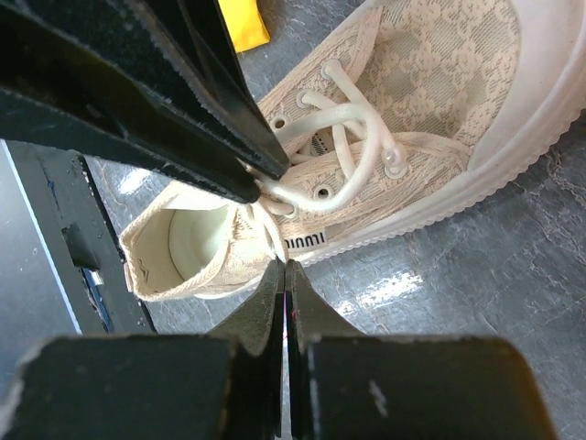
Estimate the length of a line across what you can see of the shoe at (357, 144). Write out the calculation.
Real span ≈ 9.3 cm
Edge pixels: (322, 43), (390, 237)
Span in the image = √((390 - 322)² + (237 - 43)²) = 206 px
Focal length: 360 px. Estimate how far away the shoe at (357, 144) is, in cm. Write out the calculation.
Distance from the camera = focal length × real span / span in the image = 360 × 9.3 / 206 = 16.3 cm
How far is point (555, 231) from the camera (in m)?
0.16
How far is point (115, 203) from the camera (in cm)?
33.1
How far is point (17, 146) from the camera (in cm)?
40.9
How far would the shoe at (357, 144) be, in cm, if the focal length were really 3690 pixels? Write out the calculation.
Distance from the camera = focal length × real span / span in the image = 3690 × 9.3 / 206 = 166.6 cm
